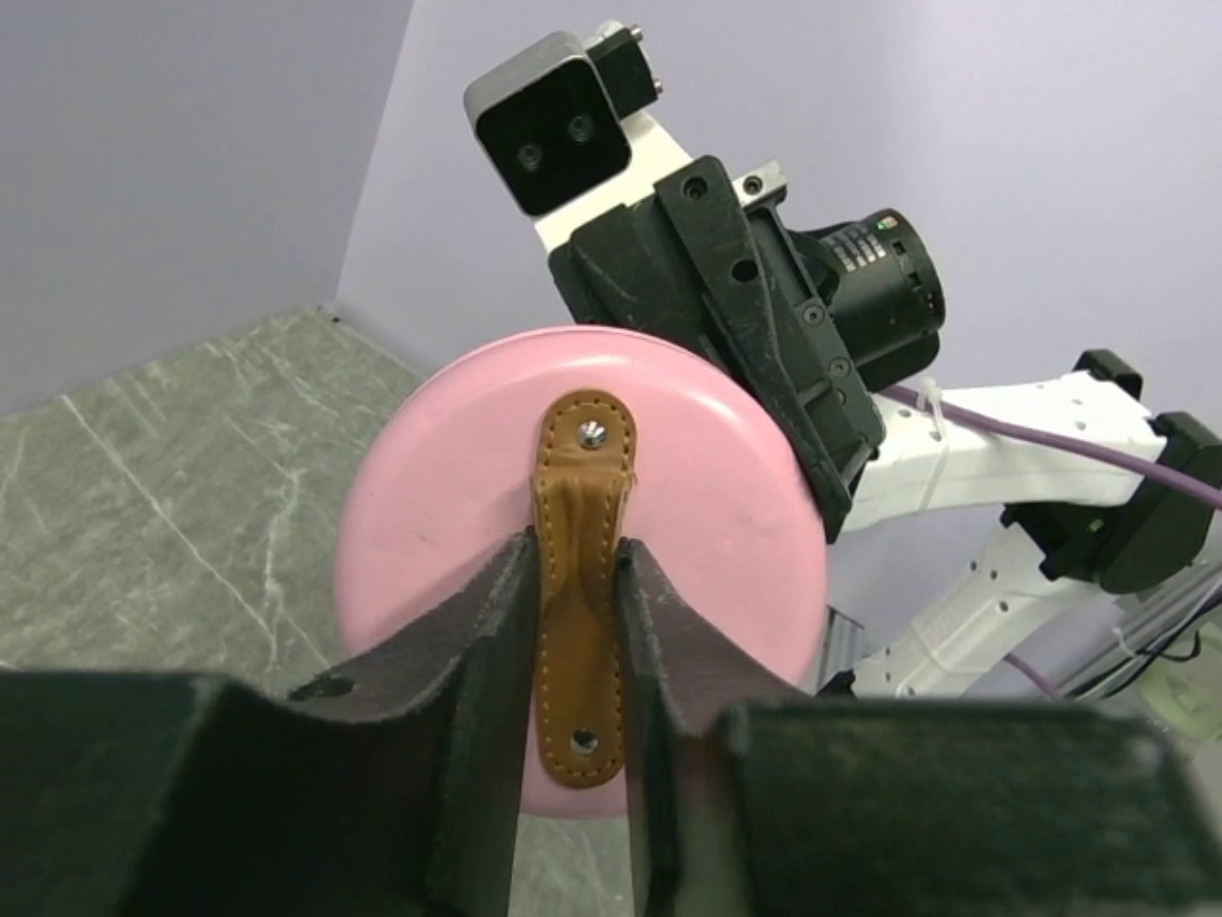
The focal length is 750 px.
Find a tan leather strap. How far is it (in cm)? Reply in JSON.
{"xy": [587, 444], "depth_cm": 14.4}
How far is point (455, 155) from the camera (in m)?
0.845
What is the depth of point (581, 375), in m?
0.147
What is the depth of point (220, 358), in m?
0.789
